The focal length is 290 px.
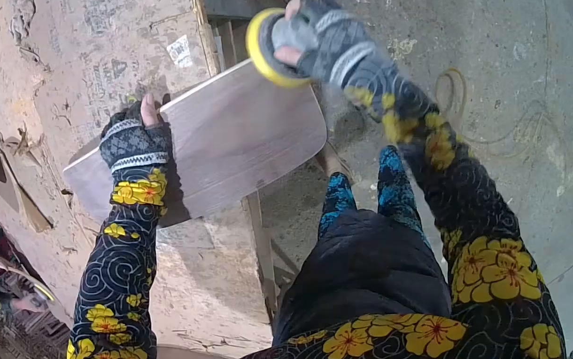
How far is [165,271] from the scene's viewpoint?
584 mm

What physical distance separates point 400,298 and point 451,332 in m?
0.276

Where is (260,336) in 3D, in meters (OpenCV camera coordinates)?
(-0.054, 0.391, 0.646)

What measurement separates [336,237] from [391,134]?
49.5 cm

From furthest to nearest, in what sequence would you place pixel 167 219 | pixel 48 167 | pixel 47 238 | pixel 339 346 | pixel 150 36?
pixel 47 238 > pixel 48 167 > pixel 167 219 > pixel 150 36 > pixel 339 346

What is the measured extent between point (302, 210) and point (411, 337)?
3.903 ft

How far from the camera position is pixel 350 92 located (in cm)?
31.4

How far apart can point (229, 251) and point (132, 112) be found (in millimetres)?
300

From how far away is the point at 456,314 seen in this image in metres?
0.209

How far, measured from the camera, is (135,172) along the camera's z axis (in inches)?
13.45

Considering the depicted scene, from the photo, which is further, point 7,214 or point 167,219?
point 7,214

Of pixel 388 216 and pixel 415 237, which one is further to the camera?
pixel 388 216

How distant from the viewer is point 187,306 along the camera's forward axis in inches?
25.13

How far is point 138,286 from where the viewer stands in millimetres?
313

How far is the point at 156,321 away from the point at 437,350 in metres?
0.791

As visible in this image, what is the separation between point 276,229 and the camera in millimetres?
1462

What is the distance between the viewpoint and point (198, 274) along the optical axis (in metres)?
0.566

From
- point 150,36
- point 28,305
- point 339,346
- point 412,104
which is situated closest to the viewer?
point 339,346

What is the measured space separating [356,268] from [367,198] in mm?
745

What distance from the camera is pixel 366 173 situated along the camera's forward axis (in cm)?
125.6

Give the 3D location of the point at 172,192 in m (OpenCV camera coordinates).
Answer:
(-0.170, 0.020, 0.412)

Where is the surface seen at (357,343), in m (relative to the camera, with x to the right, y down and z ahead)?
(0.076, 0.160, 0.247)
